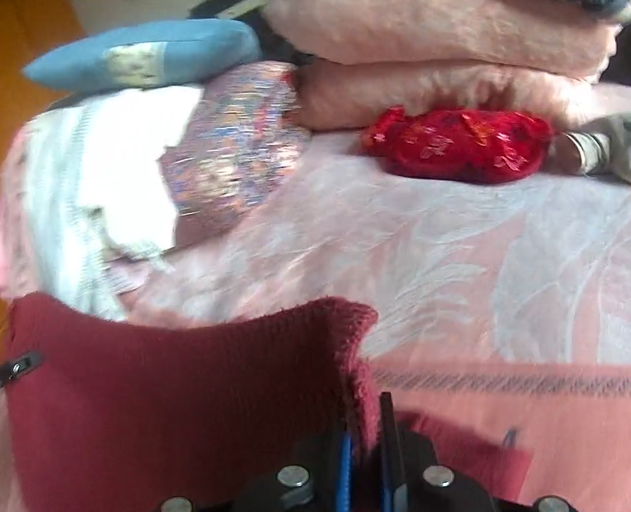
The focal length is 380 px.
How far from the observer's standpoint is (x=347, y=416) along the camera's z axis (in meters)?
0.10

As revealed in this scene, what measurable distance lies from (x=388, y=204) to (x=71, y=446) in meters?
0.44

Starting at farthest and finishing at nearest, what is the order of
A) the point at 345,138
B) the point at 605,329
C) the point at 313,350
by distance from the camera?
the point at 345,138 > the point at 605,329 > the point at 313,350

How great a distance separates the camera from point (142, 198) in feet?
1.56

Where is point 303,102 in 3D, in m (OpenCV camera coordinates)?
(-0.033, -0.328, 0.751)

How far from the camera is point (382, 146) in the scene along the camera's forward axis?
58.9 cm

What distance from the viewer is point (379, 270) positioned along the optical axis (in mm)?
396

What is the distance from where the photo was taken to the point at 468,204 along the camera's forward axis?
42.1 cm

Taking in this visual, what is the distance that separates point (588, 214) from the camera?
1.075 ft

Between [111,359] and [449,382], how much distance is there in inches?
9.28

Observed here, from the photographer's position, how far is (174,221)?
0.49 metres

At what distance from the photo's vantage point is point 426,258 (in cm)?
37.9

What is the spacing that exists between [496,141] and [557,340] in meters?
0.30

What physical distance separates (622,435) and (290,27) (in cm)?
74.5

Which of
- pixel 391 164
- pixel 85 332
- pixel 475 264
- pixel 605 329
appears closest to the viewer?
pixel 85 332

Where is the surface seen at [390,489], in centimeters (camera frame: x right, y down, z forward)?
(1.5, 4.8, 6.5)

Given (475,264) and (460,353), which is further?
(475,264)

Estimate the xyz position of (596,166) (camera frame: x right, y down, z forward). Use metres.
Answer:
(0.341, -0.128, 0.363)

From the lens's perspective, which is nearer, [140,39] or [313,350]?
[313,350]

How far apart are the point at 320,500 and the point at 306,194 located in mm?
557

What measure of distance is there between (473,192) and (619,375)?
29.3 centimetres

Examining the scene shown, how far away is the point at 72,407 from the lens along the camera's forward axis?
176 mm

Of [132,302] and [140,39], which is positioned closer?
[140,39]
